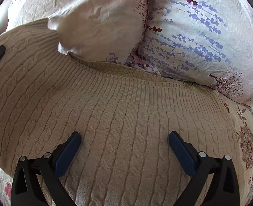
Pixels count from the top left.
Query: Of the two, pixel (108, 68) and the beige sweater at (118, 121), which one is farther back?
Result: Pixel (108, 68)
Query: Of the two, the pillows at (185, 33) and pixel (147, 28), which one is farther back?
Result: Pixel (147, 28)
Query: Of the two, pixel (134, 191) and pixel (80, 110), which one is farther back?
Result: Pixel (80, 110)
Query: Of the two, pixel (63, 69) and pixel (101, 155), which one is farther back?
Result: Pixel (63, 69)
Query: What's the range from the camera to pixel (73, 68)? A rough figure will do.
Result: 6 inches
Query: distance the pillows at (185, 33) and the beige sweater at (118, 121)
A rough figure will do.
Result: 6 inches
Query: Pixel (101, 155) to pixel (147, 28), how far? A rough figure will do.
Result: 8 inches
Query: what is distance between pixel (108, 68) and pixel (63, 69)
A rough figure will do.
Result: 3 inches
